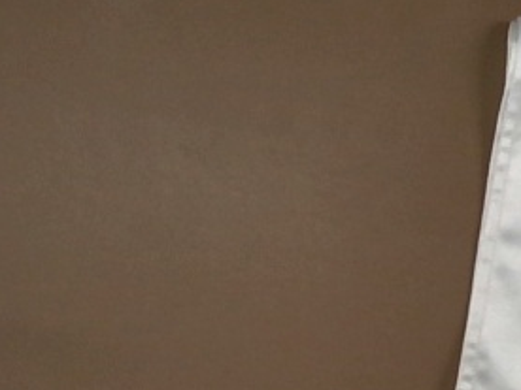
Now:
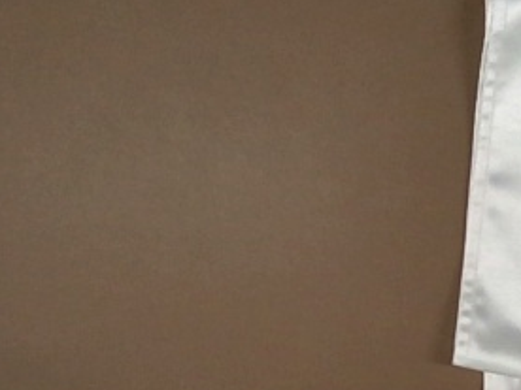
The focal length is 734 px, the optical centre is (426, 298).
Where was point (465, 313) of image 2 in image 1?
[465, 378]
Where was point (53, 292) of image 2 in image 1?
[23, 327]
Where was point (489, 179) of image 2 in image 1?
[501, 236]
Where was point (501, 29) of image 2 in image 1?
out of view
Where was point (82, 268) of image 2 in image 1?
[55, 302]
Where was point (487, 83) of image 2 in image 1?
[505, 133]
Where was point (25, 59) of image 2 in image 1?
[8, 74]
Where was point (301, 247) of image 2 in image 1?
[293, 295]
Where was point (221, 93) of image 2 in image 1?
[218, 124]
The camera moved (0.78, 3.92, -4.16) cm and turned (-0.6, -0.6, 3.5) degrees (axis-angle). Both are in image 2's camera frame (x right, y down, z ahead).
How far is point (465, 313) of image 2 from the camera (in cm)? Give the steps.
Match in image 1: (465, 378)
Lens distortion: small
Without the rotation = (465, 378) rotated by (0.6, 0.6, -3.5) degrees = (477, 368)
Parallax in y = 368 - 313 = 55 px
Pixels from centre = 368 - 298 = 70 px
Depth = (focal length * move down - pixels from centre * move ahead) / parallax = (734 * 3.92 - 70 * (-4.16)) / 55 = (2877.28 - (-291.2)) / 55 = 3168.48 / 55 = 57.6 cm
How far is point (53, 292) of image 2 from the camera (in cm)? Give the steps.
Match in image 1: (23, 327)
Lens distortion: small
Without the rotation = (23, 327) rotated by (0.6, 0.6, -3.5) degrees = (35, 343)
Parallax in y = 343 - 292 = 51 px
Pixels from centre = 343 - 298 = 45 px
Depth = (focal length * move down - pixels from centre * move ahead) / parallax = (734 * 3.92 - 45 * (-4.16)) / 51 = (2877.28 - (-187.2)) / 51 = 3064.48 / 51 = 60.1 cm
